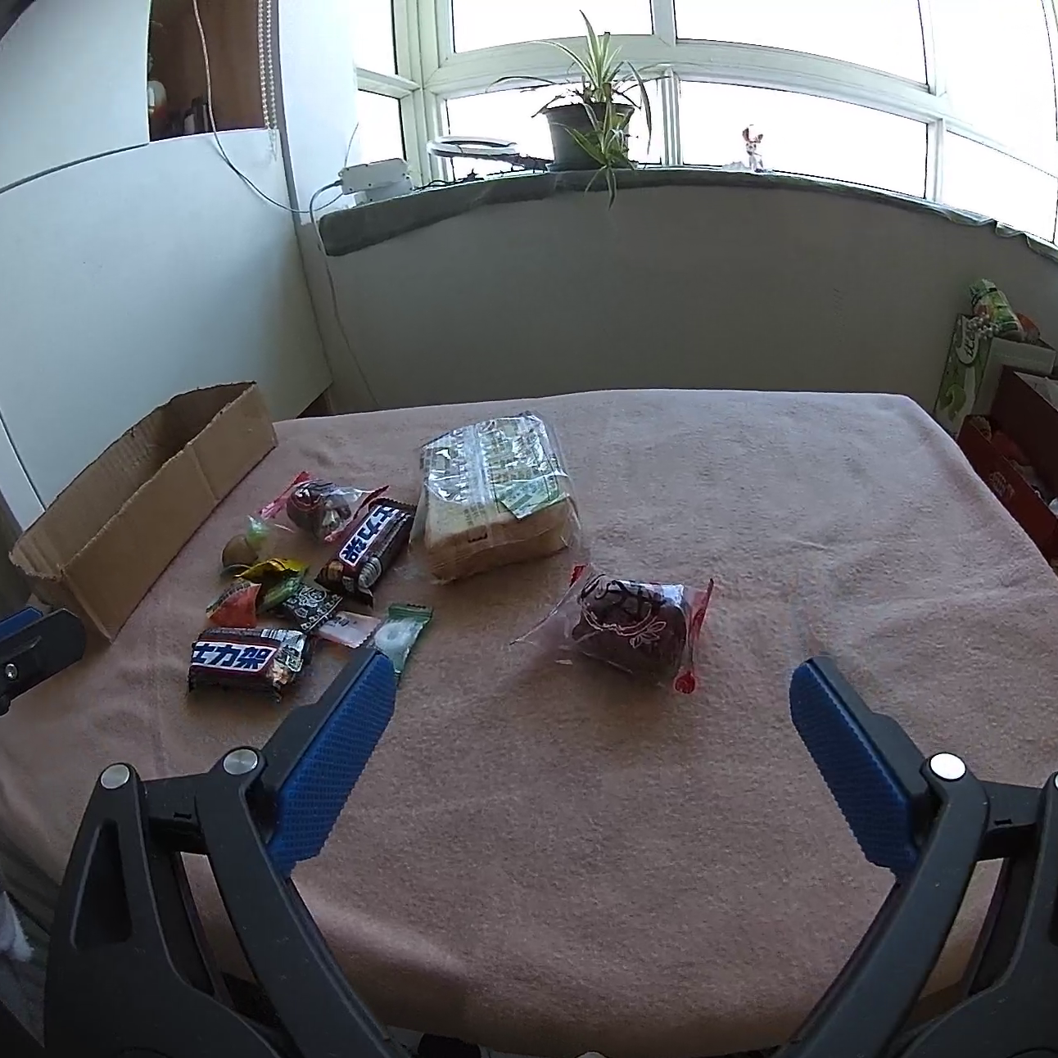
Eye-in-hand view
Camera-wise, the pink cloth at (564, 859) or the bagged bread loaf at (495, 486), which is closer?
I'd say the pink cloth.
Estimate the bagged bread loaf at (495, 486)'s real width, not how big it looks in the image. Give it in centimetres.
I'd estimate 8 centimetres.
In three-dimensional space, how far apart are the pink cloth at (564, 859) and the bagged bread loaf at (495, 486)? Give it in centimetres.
They're about 17 centimetres apart.
